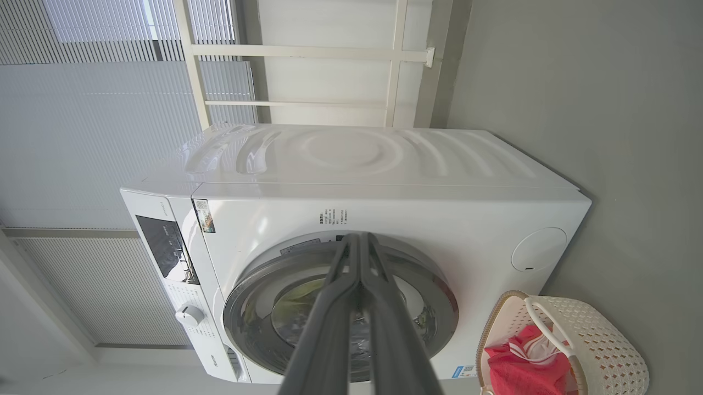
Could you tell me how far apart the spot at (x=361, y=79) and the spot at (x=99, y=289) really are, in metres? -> Approx. 1.970 metres.
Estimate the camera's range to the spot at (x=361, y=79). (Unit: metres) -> Approx. 1.028 metres.
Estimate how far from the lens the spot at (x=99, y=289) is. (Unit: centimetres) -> Approx. 158.3 centimetres.
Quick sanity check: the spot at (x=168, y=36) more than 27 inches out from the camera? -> Yes.
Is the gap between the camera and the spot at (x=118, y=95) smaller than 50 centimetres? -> No.
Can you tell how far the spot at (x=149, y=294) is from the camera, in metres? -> Approx. 1.607 metres.
